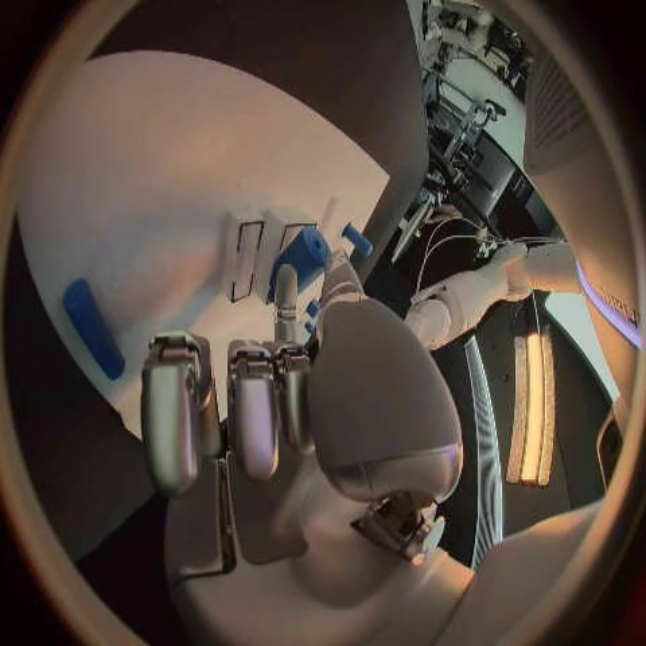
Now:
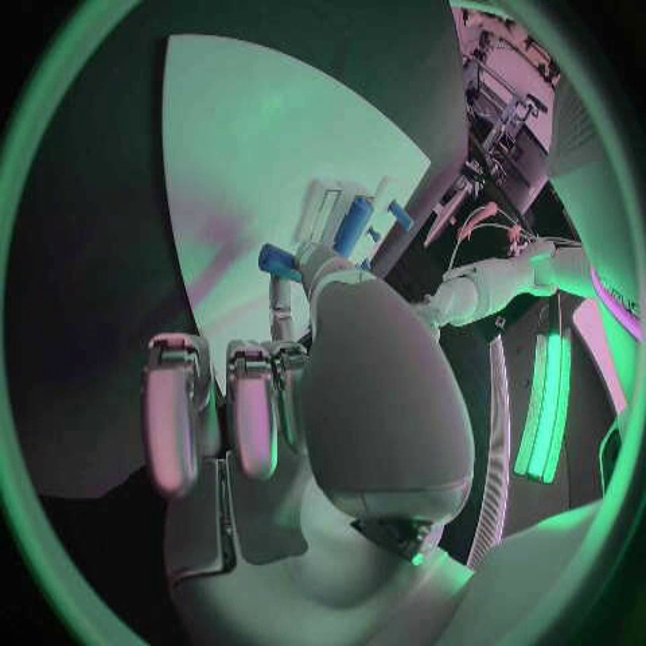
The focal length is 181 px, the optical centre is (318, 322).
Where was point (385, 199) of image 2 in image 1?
[336, 225]
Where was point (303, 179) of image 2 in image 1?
[205, 220]
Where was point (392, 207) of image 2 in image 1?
[347, 233]
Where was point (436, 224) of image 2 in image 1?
[402, 238]
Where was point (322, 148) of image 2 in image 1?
[225, 172]
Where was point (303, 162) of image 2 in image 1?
[198, 197]
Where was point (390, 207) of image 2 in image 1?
[345, 233]
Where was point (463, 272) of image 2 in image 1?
[432, 292]
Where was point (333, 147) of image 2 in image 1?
[243, 167]
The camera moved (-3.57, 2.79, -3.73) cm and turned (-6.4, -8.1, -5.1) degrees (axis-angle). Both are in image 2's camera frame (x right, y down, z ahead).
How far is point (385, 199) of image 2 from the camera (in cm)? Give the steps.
Match in image 1: (336, 225)
Lens distortion: too large to triangulate
Estimated depth ≈ 23.0 cm
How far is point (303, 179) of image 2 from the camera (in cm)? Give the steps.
Match in image 1: (205, 220)
Lens distortion: too large to triangulate
Estimated depth ≈ 12.5 cm
